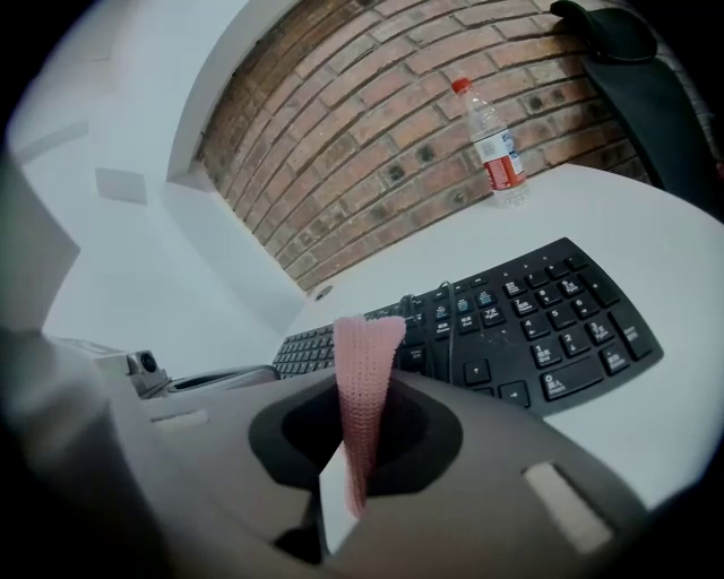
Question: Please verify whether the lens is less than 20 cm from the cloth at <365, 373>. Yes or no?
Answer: yes

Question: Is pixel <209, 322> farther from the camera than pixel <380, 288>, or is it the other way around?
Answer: pixel <209, 322>

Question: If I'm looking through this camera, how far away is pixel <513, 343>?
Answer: 8.5 cm

